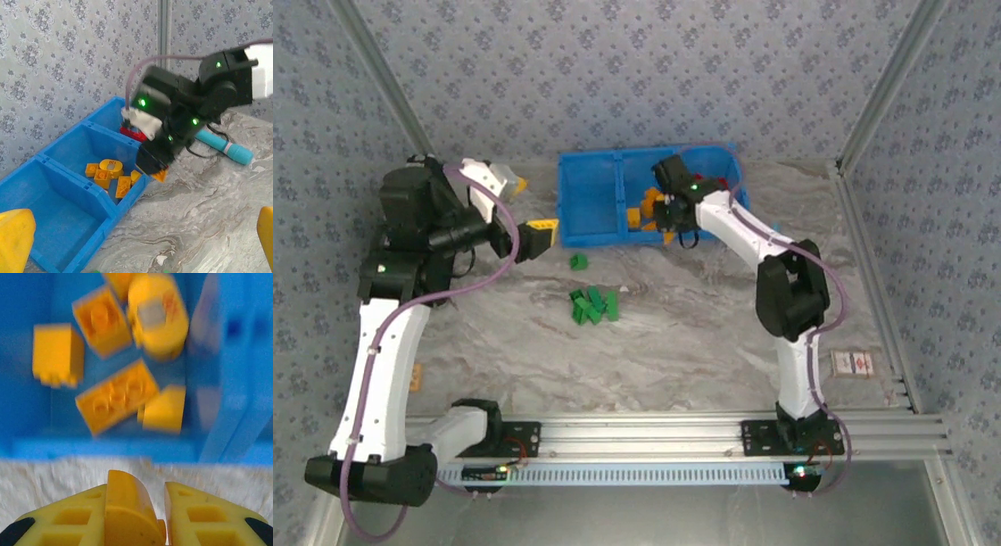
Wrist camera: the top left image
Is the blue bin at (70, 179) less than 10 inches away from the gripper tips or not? no
